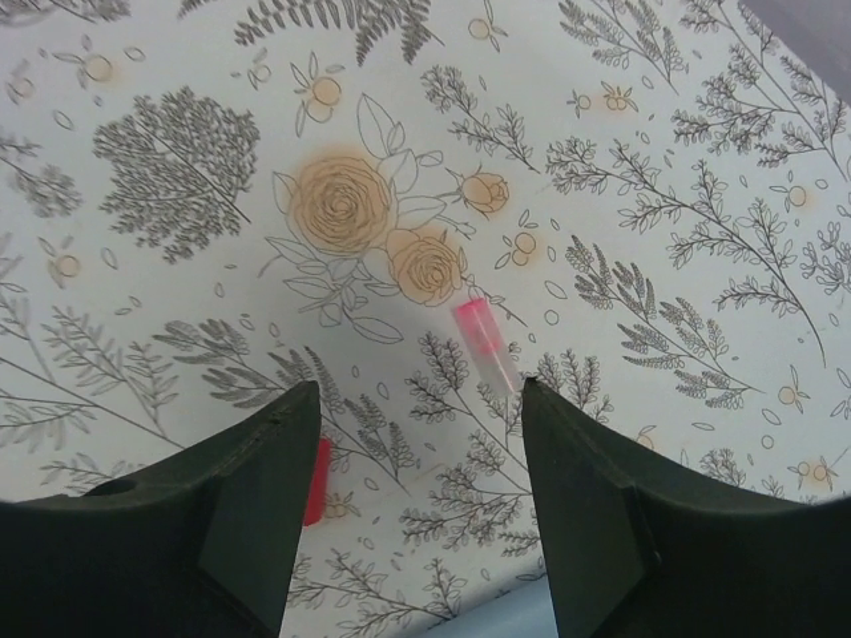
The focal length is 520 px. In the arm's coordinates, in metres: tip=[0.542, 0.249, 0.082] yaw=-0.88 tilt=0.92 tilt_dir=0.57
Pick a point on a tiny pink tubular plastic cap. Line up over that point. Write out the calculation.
Tiny pink tubular plastic cap: pixel (488, 352)
Spot straight below the gripper: (400, 379)
Offset right in the picture ≈ 0.036 m
Offset up in the picture ≈ 0.011 m
Picture right, in the arm's axes = (cos(yaw), sin(yaw)) = (cos(-0.88), sin(-0.88)) = (0.637, -0.771)
Picture up, in the arm's axes = (-sin(yaw), cos(yaw)) = (0.771, 0.637)
Move = offset right × picture right + offset up × picture up = 0.036 × (0.637, -0.771) + 0.011 × (0.771, 0.637) = (0.031, -0.021) m
Goal = tip + move = (0.542, 0.249) + (0.031, -0.021) = (0.573, 0.228) m
Distance to move = √(0.031² + (-0.021)²) = 0.037 m
Lined up already (within 0.02 m)? 0.037 ≥ 0.02, so no
